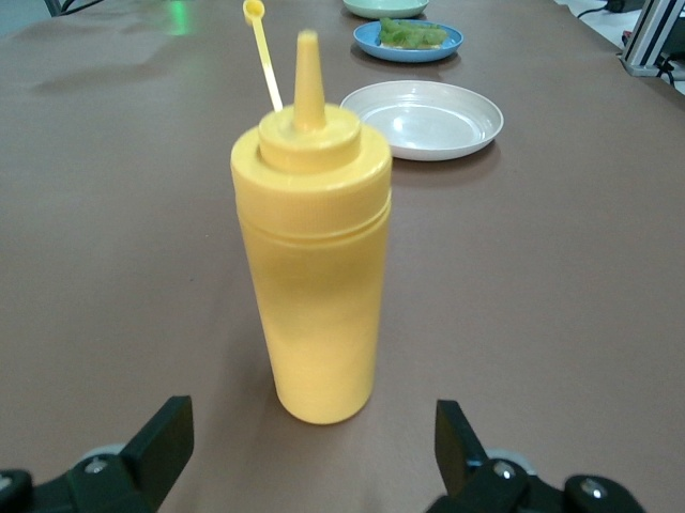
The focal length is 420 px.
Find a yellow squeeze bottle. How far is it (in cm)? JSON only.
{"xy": [310, 170], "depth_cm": 13.6}
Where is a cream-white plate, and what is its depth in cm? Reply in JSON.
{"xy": [429, 120], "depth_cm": 52.9}
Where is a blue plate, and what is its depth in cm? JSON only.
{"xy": [367, 32], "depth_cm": 76.5}
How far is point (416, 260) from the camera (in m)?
0.347
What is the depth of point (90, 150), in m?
0.483
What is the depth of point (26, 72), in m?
0.666
